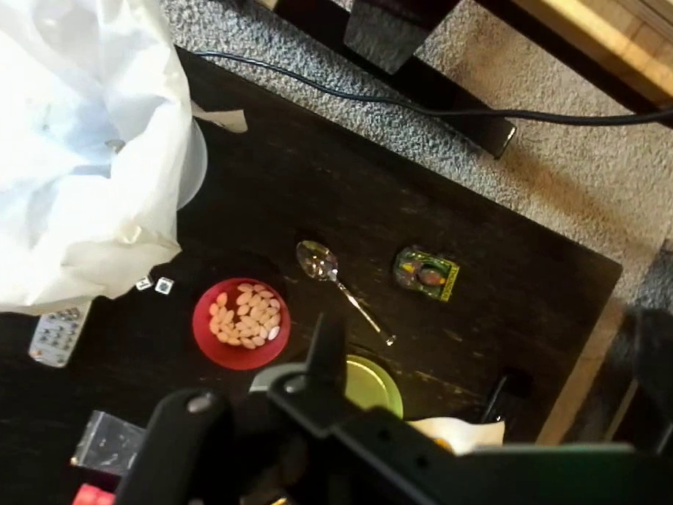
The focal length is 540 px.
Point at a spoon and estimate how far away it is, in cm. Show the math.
Pixel: (317, 259)
Endpoints: (299, 243), (394, 338)
Span in pixels = sqrt((394 - 299)^2 + (338 - 243)^2) = 134 px
Actual span: about 18.9 cm
Depth = focal length * actual span / span in pixels = 540 * 18.9 / 134 = 76.2 cm
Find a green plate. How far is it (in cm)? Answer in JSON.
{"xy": [373, 391], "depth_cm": 76.8}
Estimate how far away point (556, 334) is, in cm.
79.6
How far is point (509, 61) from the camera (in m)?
1.117
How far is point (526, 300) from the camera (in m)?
0.781
